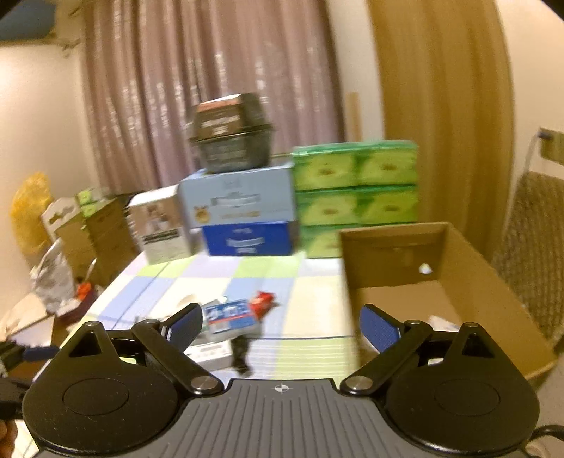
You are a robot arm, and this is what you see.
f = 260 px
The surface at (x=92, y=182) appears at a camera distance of 171 cm.
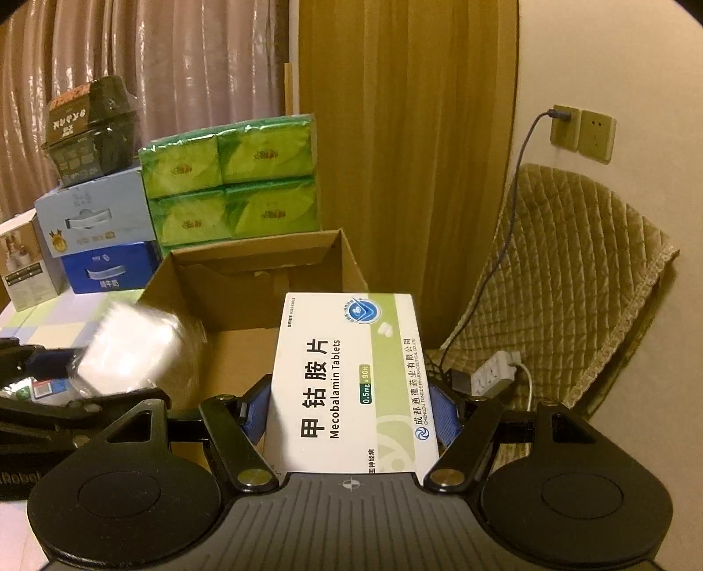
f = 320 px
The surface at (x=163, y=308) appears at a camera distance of 31 cm.
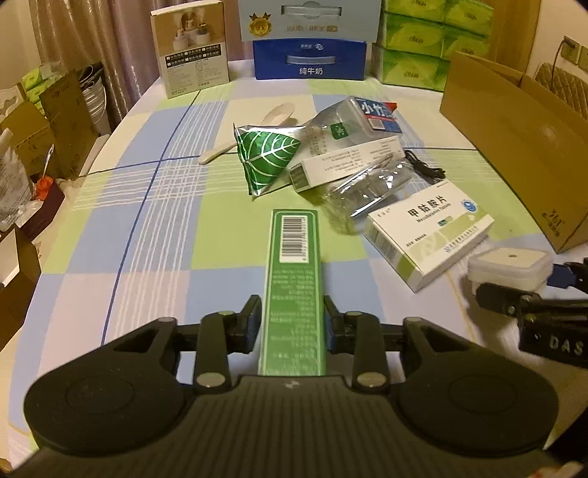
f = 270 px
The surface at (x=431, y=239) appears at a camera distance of 20 cm.
